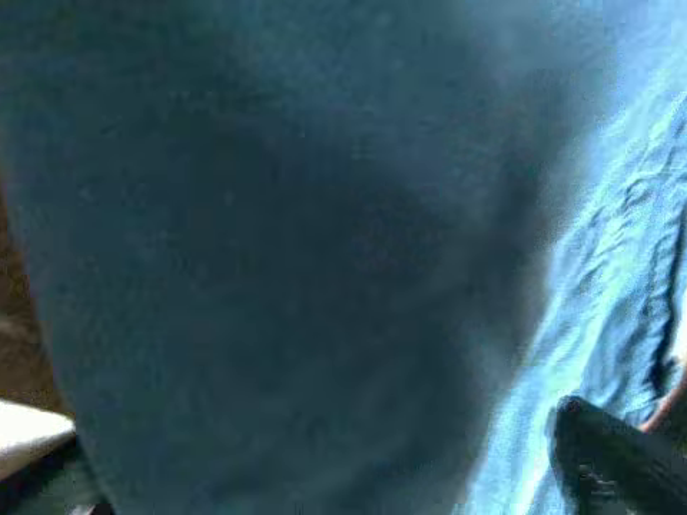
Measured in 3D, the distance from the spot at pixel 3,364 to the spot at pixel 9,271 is 16 millimeters.
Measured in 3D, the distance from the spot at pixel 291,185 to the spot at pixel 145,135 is 26 millimeters.
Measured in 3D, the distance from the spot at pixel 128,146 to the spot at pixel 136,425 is 51 millimeters.
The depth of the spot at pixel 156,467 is 90 millimeters.
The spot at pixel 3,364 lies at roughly 77 millimeters from the camera.
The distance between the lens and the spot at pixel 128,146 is 72 millimeters.
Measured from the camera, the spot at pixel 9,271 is 74 millimeters away.
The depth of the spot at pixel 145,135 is 73 millimeters.
